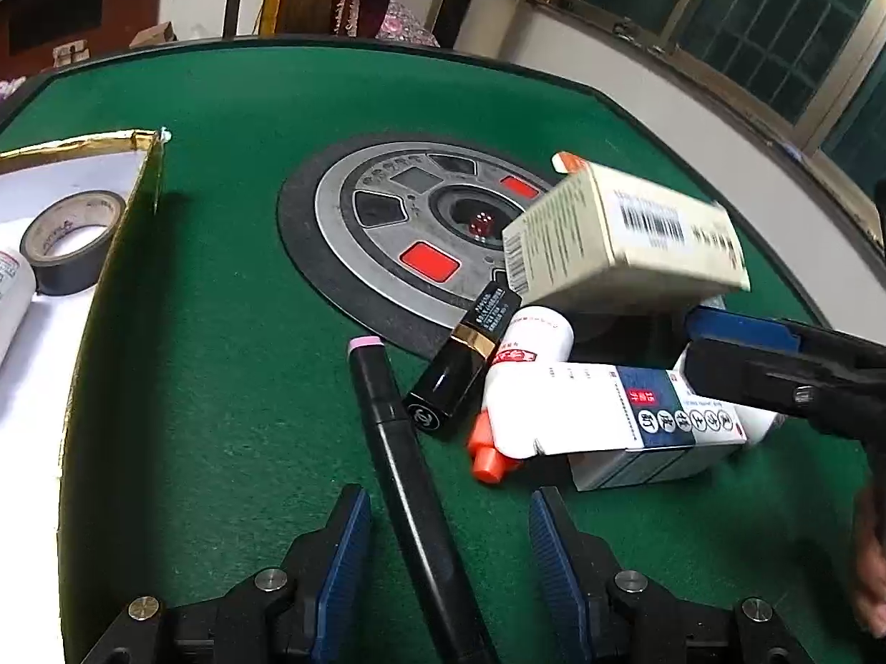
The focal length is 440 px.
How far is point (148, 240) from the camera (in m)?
0.17
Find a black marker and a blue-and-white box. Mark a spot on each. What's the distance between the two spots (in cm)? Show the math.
Black marker: at (425, 528), depth ≈ 12.3 cm
Blue-and-white box: at (625, 413), depth ≈ 14.3 cm
Gap in the image plane ≈ 7.5 cm
Depth gap = 14.3 − 12.3 = 2.0 cm
Distance = √(gap in the image plane² + depth gap²) = √(7.5² + 2.0²) = 7.8 cm
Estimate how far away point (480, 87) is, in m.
0.41
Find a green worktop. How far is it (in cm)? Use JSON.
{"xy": [225, 370], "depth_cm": 14.5}
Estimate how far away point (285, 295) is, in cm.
17.1
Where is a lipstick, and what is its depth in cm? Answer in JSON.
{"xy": [461, 370], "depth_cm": 15.5}
